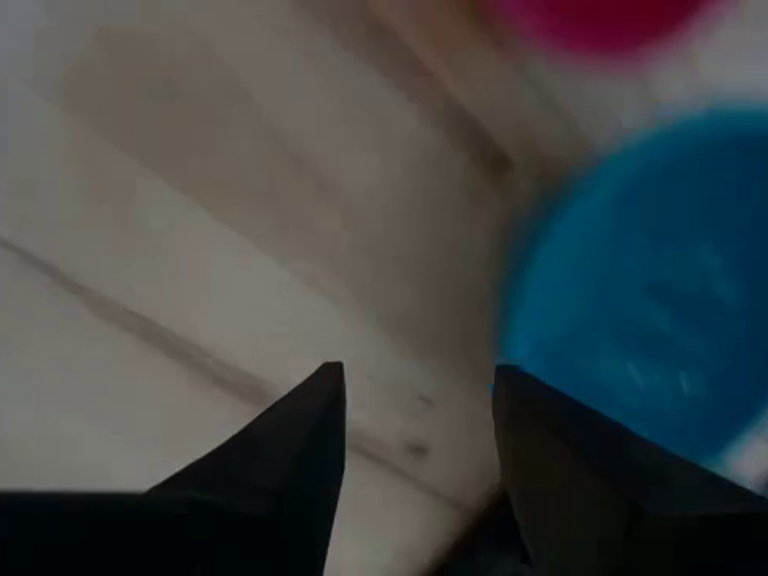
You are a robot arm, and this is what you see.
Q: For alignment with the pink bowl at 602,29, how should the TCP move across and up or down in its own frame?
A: Move the gripper 63 millimeters to the right and 75 millimeters up.
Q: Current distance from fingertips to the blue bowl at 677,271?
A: Estimated at 157 millimeters.
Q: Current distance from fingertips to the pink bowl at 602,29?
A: Estimated at 129 millimeters.
